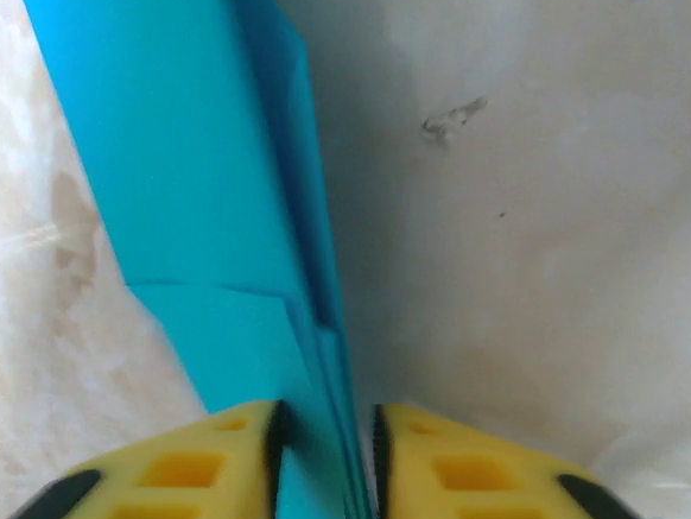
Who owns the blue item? Can't tell from the photo.
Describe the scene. A folded bright blue item, which looks like paper, runs from the top left down to the bottom of the view. Two yellow gripper fingers with black tips sit at the bottom edge, one on either side of its lower end. The surface behind is pale beige with some marks and glossy patches.
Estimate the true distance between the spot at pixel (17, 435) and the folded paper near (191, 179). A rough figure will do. Straight line: 0.23 metres.
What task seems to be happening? The gripper seems to be picking up or handling a folded blue sheet.
